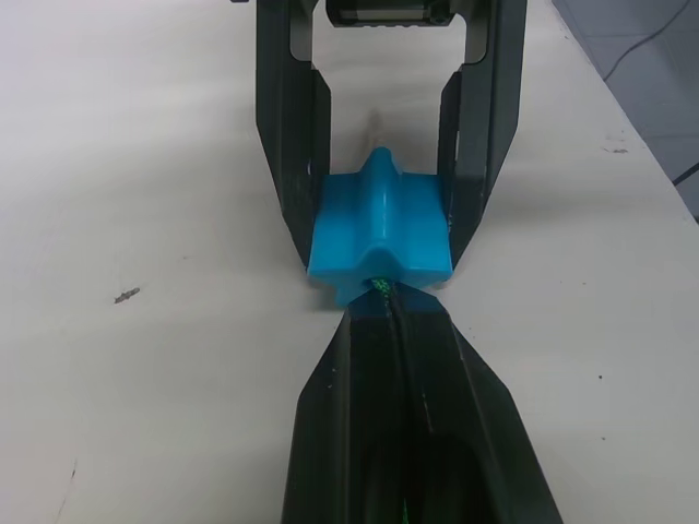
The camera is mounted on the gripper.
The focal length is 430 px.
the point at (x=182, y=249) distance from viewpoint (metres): 0.127
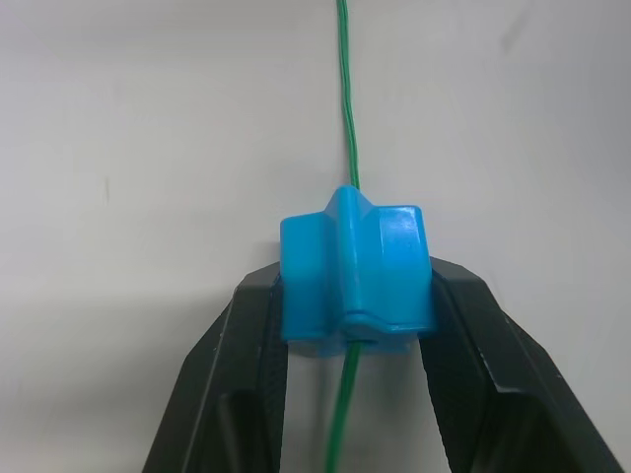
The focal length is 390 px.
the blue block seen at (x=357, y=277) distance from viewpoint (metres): 0.073
